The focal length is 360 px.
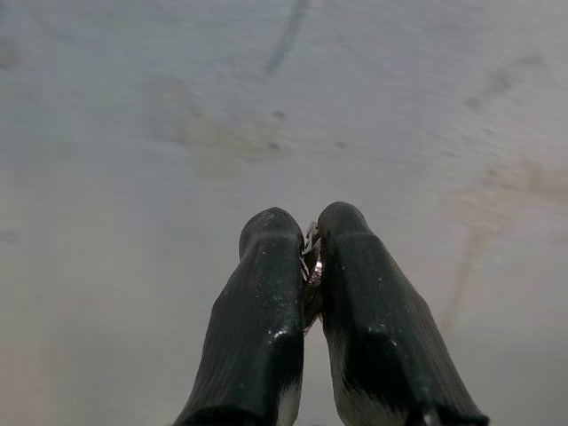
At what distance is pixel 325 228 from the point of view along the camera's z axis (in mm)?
86

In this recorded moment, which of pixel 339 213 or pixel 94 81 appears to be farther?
pixel 94 81

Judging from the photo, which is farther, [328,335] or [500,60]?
[500,60]

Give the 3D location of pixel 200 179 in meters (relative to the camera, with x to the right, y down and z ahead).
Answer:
(-0.073, -0.025, 0.316)

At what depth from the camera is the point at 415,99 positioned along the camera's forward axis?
0.248 meters

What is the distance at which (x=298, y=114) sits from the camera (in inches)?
10.71

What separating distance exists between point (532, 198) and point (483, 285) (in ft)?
0.269

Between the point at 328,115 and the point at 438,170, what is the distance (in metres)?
0.091

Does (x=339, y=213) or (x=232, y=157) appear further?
(x=232, y=157)

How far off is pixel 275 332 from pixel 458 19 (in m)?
0.241

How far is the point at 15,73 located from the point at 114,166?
0.362 ft

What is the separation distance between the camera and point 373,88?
251 millimetres

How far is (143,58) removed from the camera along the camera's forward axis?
280 millimetres

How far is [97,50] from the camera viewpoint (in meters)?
0.285

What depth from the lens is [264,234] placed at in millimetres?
78

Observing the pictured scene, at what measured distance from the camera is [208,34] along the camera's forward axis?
0.261m

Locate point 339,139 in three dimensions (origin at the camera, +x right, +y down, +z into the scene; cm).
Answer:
(4.2, -5.1, 27.3)

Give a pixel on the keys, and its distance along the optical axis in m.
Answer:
[312,264], 0.081 m
